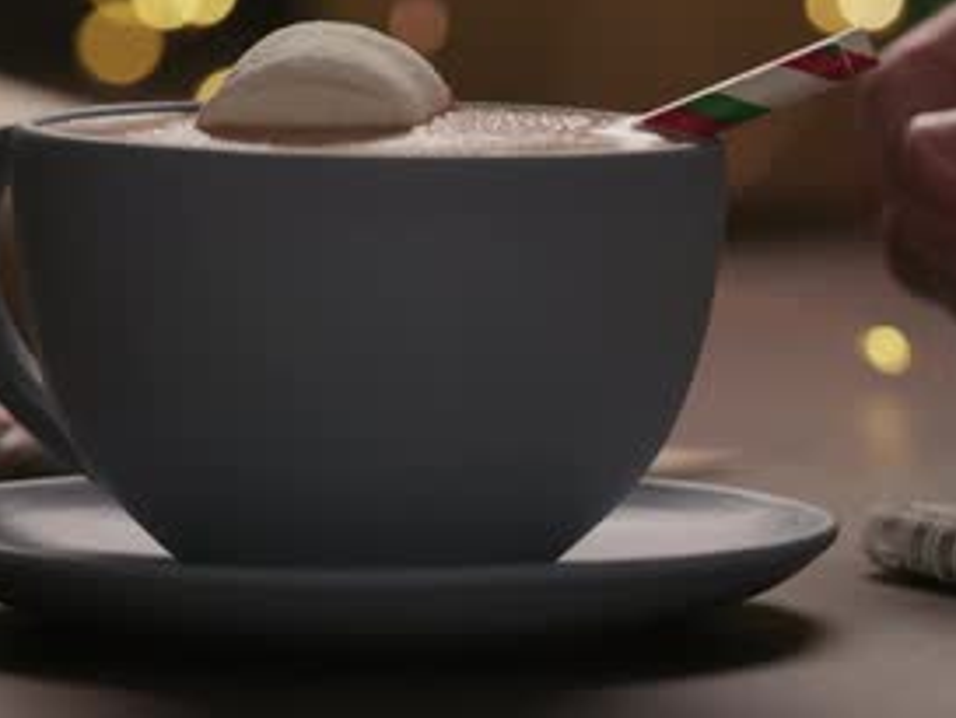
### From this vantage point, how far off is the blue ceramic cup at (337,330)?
0.87 metres

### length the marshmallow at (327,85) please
0.04 metres

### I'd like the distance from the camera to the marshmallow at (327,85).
0.90 metres

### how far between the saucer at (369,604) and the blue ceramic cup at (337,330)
0.04 metres

